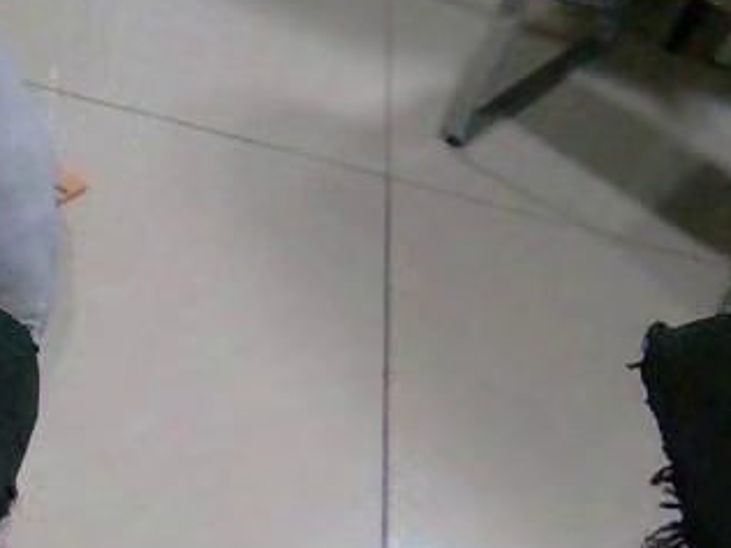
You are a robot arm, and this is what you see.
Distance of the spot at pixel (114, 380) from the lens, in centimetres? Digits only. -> 74.1
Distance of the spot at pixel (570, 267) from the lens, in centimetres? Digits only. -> 100.8
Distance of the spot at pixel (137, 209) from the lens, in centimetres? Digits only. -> 87.9
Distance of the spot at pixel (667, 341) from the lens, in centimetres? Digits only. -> 10.6
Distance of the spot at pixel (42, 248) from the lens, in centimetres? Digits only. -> 72.3
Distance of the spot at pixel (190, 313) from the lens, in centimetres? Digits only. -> 81.3
